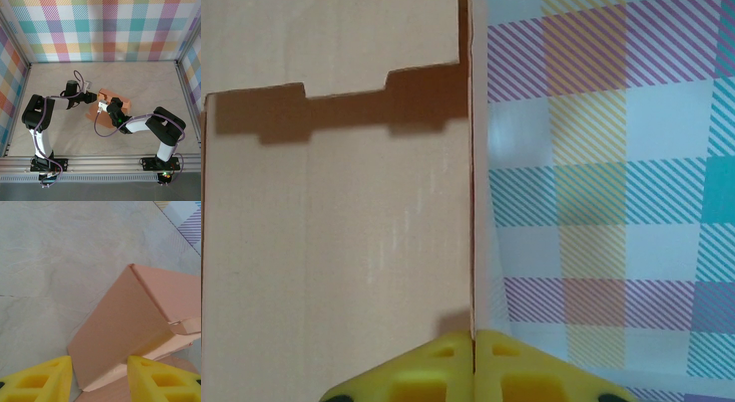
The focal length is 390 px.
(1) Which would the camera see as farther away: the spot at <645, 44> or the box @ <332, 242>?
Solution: The spot at <645, 44>
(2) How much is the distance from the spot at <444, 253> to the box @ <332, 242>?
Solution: About 4.0cm
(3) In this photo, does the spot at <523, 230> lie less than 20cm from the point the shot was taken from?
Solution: Nope
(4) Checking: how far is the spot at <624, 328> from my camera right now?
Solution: About 58.6cm
